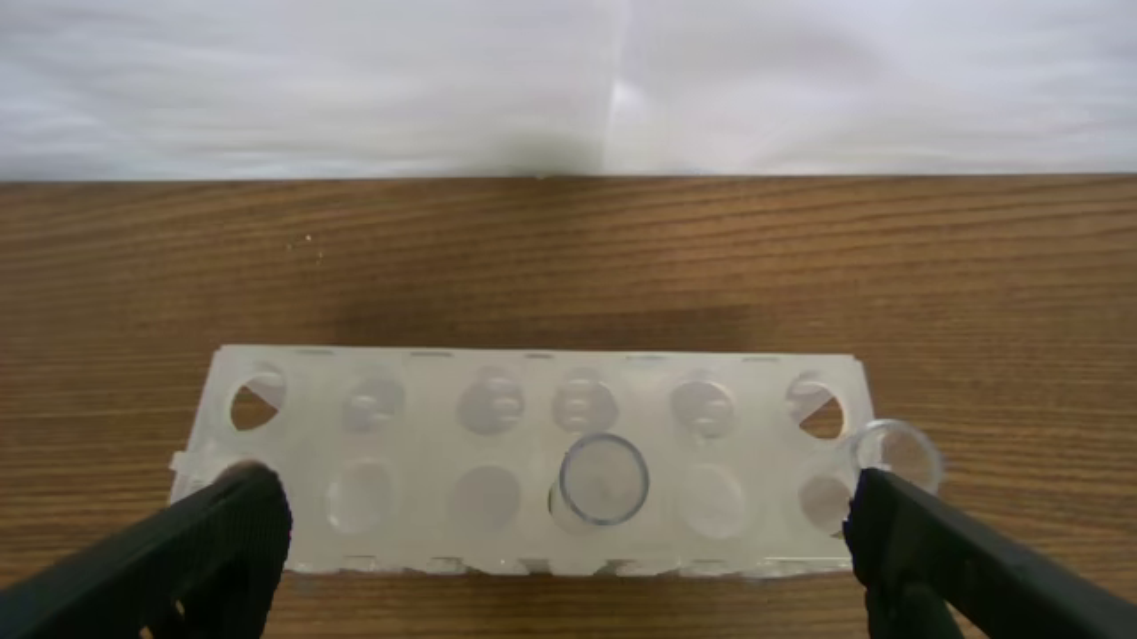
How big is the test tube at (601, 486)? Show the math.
Real span ≈ 2.4 cm
Edges: (585, 529), (620, 438)
Span in pixels = √((620 - 585)² + (529 - 438)²) = 97 px
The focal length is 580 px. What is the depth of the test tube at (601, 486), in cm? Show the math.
Distance = focal length × real span / span in pixels = 580 × 2.4 / 97 = 14.4 cm
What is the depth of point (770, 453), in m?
0.15
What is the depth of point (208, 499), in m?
0.08
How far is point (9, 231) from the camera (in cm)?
28.9
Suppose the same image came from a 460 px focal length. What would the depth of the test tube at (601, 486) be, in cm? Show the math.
Distance = focal length × real span / span in pixels = 460 × 2.4 / 97 = 11.4 cm
